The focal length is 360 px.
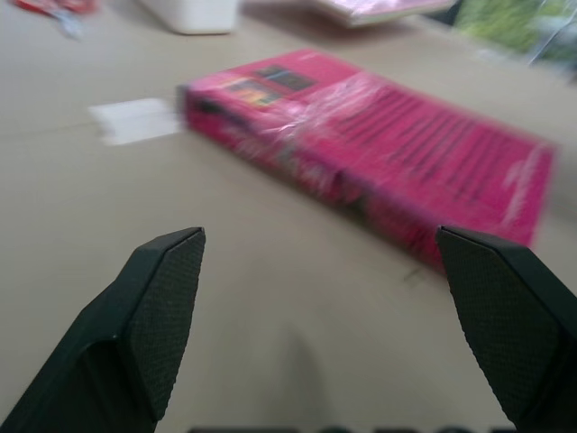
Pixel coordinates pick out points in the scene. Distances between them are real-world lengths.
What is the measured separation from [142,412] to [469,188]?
18.4 cm

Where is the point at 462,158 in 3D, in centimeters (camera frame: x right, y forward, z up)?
(10.7, 21.9, 3.7)

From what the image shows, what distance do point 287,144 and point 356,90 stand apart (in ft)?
0.351

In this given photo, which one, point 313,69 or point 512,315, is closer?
point 512,315

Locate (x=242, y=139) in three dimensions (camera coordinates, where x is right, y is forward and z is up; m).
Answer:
(-0.028, 0.215, 0.048)

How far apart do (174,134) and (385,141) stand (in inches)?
5.25

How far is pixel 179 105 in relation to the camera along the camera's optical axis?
261 millimetres

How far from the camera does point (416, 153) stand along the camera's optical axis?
212 mm

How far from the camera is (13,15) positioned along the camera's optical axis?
13.35 inches

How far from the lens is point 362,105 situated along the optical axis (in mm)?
253

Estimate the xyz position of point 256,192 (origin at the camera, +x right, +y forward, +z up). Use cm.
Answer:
(-1.8, 19.9, 1.4)

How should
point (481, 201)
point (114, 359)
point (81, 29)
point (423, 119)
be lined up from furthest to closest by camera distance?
point (81, 29) → point (423, 119) → point (481, 201) → point (114, 359)

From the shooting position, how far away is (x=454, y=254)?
0.309ft

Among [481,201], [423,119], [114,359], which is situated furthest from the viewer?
[423,119]

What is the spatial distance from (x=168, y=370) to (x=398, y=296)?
11.3 centimetres

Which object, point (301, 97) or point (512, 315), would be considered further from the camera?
point (301, 97)

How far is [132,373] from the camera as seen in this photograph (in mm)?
61

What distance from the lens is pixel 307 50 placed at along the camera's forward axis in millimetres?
324

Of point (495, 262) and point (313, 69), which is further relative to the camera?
point (313, 69)

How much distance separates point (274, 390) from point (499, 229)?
128 millimetres

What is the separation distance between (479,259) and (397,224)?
9.7cm

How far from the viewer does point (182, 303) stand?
83 mm

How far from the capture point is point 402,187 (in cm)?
18.1
